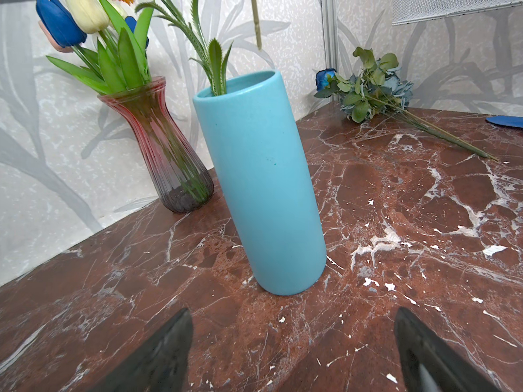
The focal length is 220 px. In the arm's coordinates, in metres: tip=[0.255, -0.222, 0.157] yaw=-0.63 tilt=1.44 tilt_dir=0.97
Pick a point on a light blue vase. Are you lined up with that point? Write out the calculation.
Light blue vase: at (247, 119)
Where the gripper would land, going straight down: below the image
Gap right in the image ≈ -0.021 m
Gap up in the image ≈ 0.111 m
Image right, in the arm's axes = (cos(yaw), sin(yaw)) = (cos(-0.63), sin(-0.63)) = (0.808, -0.589)
Image up, in the arm's axes = (-sin(yaw), cos(yaw)) = (0.589, 0.808)
Move = gap right × image right + gap up × image up = -0.021 × (0.808, -0.589) + 0.111 × (0.589, 0.808) = (0.048, 0.102) m
Goal = tip + move = (0.255, -0.222) + (0.048, 0.102) = (0.303, -0.120) m
Distance to move = √(0.048² + 0.102²) = 0.113 m
Lined up (within 0.02 m)? 0.113 ≥ 0.02, so no
